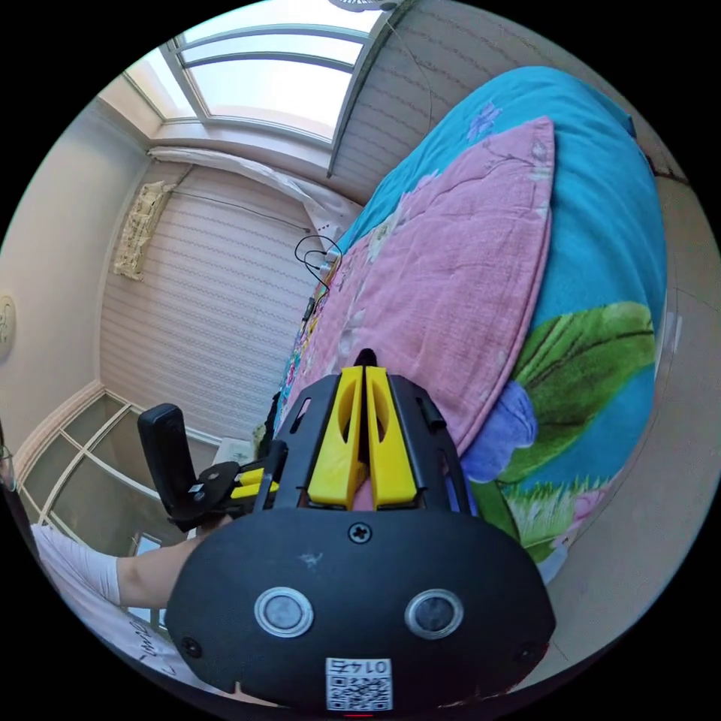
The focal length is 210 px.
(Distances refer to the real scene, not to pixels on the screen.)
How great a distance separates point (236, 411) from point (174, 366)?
2.939 ft

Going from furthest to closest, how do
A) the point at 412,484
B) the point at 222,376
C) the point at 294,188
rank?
the point at 222,376
the point at 294,188
the point at 412,484

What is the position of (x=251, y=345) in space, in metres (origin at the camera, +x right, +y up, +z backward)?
(-1.101, 0.223, -2.048)

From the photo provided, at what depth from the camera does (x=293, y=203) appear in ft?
5.583

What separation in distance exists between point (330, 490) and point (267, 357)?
2.269 meters

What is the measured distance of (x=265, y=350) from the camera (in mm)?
2099

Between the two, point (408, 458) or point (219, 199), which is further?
point (219, 199)

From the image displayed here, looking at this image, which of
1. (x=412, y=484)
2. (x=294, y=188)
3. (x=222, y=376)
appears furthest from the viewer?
(x=222, y=376)

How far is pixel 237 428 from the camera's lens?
2.254m

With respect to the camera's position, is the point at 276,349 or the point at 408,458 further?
the point at 276,349

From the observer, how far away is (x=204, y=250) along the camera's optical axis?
1630 millimetres

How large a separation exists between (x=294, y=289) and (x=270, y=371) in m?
0.895

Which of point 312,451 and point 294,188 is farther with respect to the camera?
point 294,188

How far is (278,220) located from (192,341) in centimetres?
153.8

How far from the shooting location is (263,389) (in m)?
2.202

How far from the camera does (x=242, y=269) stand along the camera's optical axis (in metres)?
1.821

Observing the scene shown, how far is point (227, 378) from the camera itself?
6.745ft

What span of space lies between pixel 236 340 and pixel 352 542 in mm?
2338

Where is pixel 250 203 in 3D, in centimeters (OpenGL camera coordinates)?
(-107.0, 164.4, -159.6)

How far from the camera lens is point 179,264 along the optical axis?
5.182 ft

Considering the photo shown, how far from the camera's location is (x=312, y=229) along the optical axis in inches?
72.90

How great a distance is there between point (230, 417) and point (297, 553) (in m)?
2.653

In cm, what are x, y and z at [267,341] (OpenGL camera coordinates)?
(-92.5, 26.9, -208.3)
